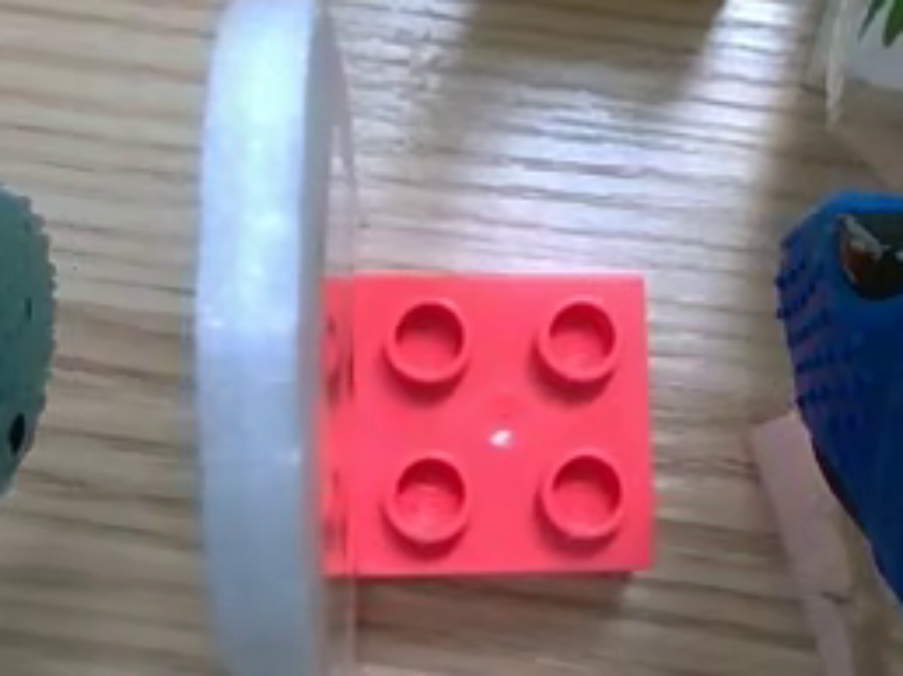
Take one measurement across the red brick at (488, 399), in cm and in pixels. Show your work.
Actual size ≈ 3.4 cm
Edges: (488, 274), (488, 576)
Size in pixels = 576 − 274 = 302 px
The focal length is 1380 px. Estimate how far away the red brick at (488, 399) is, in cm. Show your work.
Distance = focal length × actual size ÷ size in pixels = 1380 × 3.4 ÷ 302 = 15.5 cm
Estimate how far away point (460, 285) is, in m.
0.158
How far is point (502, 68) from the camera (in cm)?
18.1
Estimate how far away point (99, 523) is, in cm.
16.0
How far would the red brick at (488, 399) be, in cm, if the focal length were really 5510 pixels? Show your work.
Distance = focal length × actual size ÷ size in pixels = 5510 × 3.4 ÷ 302 = 62.0 cm
